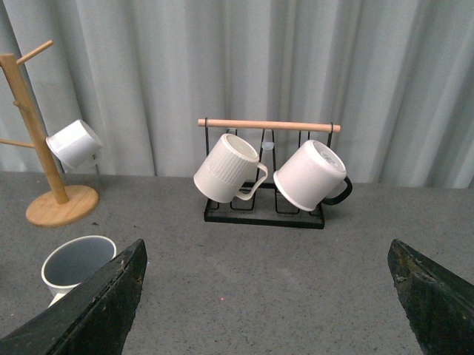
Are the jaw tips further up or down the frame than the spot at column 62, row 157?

The jaw tips are further down in the frame.

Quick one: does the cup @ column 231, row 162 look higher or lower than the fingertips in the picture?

The cup @ column 231, row 162 is higher in the picture.

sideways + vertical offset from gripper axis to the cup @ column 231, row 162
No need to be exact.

Go 2 centimeters left and 14 centimeters down.

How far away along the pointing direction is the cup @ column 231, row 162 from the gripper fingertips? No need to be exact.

Something like 35 centimeters.

